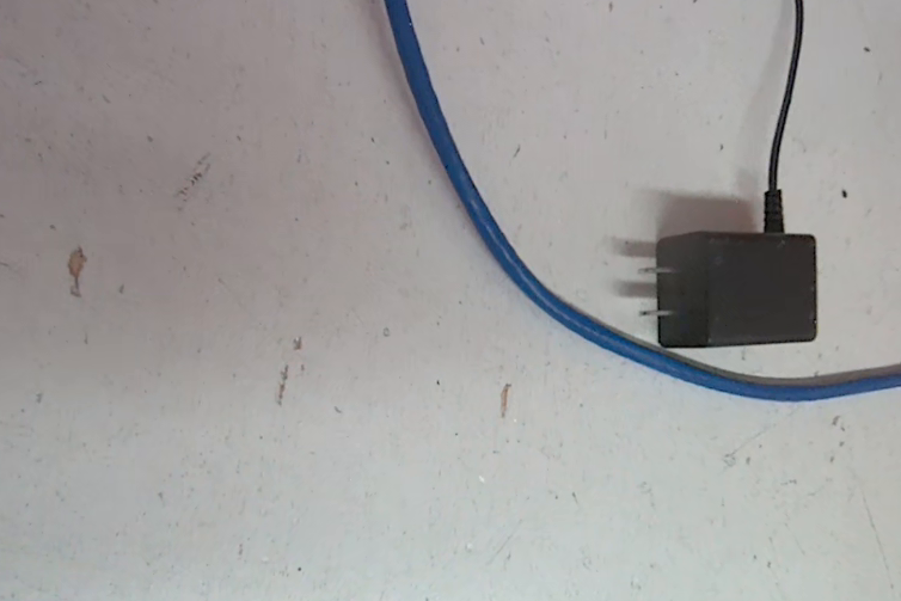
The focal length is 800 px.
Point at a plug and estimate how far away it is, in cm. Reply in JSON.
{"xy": [730, 277], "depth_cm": 25.6}
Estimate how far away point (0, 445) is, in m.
0.19
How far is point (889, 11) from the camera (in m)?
0.32
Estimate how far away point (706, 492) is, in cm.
28.9
